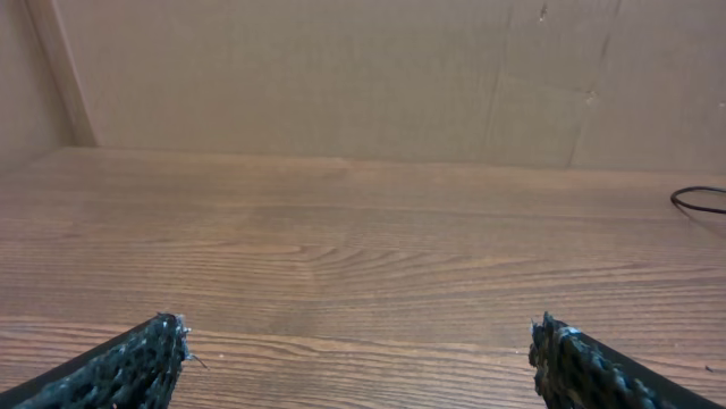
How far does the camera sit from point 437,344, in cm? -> 29.7 centimeters
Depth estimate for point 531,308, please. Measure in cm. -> 33.3 centimeters
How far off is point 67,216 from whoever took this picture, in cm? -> 45.2 centimeters
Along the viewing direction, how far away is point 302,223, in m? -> 0.448 meters
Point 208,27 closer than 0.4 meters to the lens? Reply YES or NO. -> NO
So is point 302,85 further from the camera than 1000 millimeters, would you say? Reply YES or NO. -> NO
